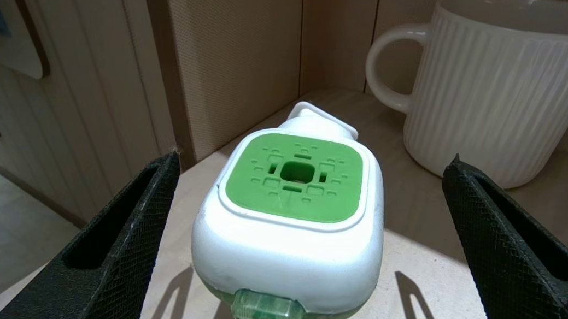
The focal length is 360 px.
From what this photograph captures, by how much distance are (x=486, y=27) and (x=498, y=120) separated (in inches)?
2.08

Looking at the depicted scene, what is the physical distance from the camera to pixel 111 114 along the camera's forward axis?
0.678m

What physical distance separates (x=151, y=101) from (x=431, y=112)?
475 mm

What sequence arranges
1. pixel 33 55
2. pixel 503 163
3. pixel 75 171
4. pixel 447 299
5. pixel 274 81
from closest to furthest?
1. pixel 447 299
2. pixel 503 163
3. pixel 274 81
4. pixel 33 55
5. pixel 75 171

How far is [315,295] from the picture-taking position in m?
0.078

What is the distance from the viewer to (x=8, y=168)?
1.338 metres

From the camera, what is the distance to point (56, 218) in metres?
1.216

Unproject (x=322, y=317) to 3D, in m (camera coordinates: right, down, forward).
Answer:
(0.009, 0.037, 0.081)

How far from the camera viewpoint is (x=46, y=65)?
728 millimetres

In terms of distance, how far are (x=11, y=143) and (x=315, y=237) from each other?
1.387 meters

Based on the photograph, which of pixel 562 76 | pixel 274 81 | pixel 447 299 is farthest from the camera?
pixel 274 81

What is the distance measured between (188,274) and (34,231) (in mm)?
1295

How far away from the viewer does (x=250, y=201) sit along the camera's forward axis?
8.7 cm

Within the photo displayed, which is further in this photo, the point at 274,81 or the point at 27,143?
the point at 27,143

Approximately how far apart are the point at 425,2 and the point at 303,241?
26.2 cm

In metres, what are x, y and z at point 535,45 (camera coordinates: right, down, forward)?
(0.123, -0.056, 0.176)

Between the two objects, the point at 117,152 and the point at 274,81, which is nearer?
the point at 274,81

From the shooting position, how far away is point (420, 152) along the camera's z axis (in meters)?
0.238

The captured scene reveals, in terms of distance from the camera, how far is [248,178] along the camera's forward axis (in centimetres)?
9.3

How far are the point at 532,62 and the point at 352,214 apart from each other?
0.517 ft

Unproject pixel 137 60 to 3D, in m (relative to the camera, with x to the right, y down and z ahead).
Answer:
(-0.223, -0.150, 0.550)

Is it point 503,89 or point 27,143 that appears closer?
point 503,89

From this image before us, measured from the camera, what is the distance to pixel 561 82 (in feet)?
0.603
